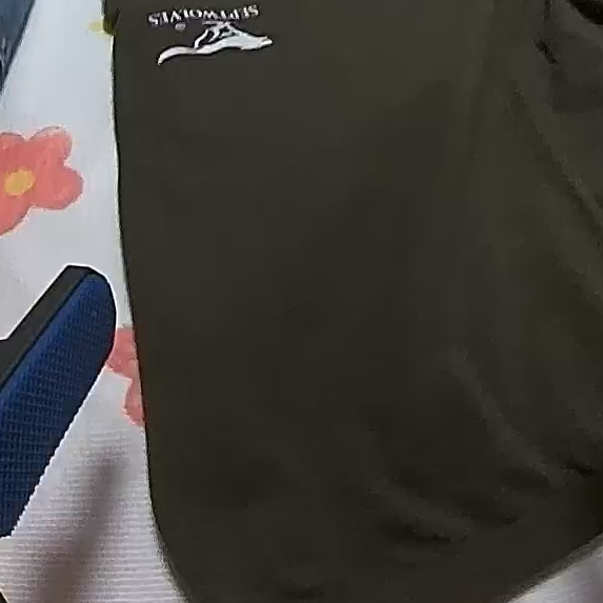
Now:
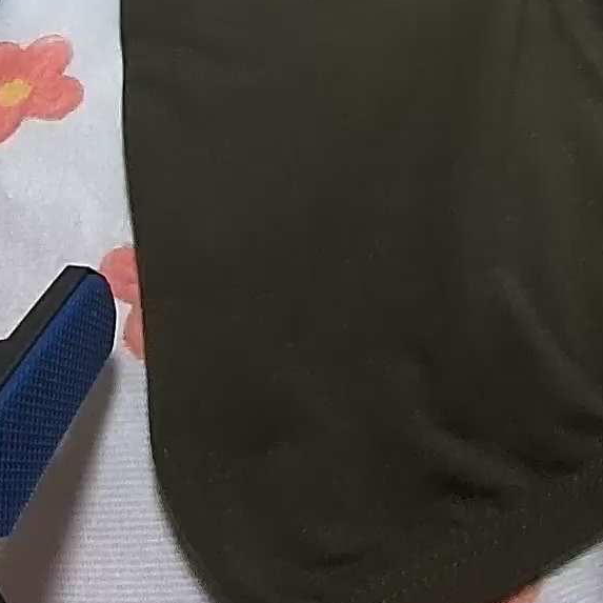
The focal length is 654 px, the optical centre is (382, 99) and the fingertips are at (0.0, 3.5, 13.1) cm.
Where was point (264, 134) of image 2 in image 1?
[245, 225]
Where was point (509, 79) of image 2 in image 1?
[468, 167]
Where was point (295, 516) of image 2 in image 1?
[272, 558]
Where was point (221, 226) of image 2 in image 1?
[208, 311]
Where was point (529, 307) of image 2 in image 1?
[475, 380]
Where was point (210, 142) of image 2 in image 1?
[197, 234]
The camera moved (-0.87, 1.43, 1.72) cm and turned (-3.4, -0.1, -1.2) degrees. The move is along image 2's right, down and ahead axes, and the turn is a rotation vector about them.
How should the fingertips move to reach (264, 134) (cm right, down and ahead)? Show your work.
In image 1: (245, 225)
Lens distortion: too large to triangulate
Depth ≈ 15.3 cm
Right of the camera = (x - centre x) · depth / focal length = (264 - 382) · 15.3 / 654 = -2.8 cm
Down from the camera = (y - centre y) · depth / focal length = (134 - 99) · 15.3 / 654 = 0.8 cm
Offset = (right, down, depth) - fingertips = (-2.8, 0.8, 15.3) - (0.0, 3.5, 13.1) = (-2.8, -2.7, 2.2) cm
Would closing now pinch that exact spot? no
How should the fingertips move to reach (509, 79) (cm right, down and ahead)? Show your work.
In image 1: (468, 167)
Lens distortion: small
Corrected for the turn = (468, 167) rotated by (3.4, 0.1, 1.2) degrees = (468, 130)
Parallax in y = 130 - 79 = 51 px
Pixels from centre = 130 - 99 = 31 px
Depth = (focal length · move down - pixels from centre · move ahead) / parallax = (654 · 1.43 - 31 · 1.72) / 51 = (935.22 - 53.32) / 51 = 881.9 / 51 = 17.3 cm
Right of the camera = (x - centre x) · depth / focal length = (509 - 382) · 17.3 / 654 = 3.4 cm
Down from the camera = (y - centre y) · depth / focal length = (79 - 99) · 17.3 / 654 = -0.5 cm
Offset = (right, down, depth) - fingertips = (3.4, -0.5, 17.3) - (0.0, 3.5, 13.1) = (3.4, -4.0, 4.2) cm
Would closing now pinch that exact spot? no
